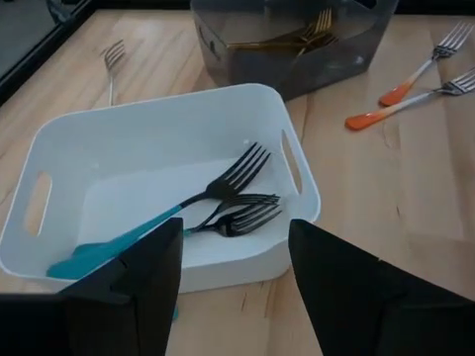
Right now, the lone fork at <112, 60> is 42.3 centimetres from the gripper tips.
The white tray at <160, 188> lies roughly 20.0 centimetres from the fingertips.
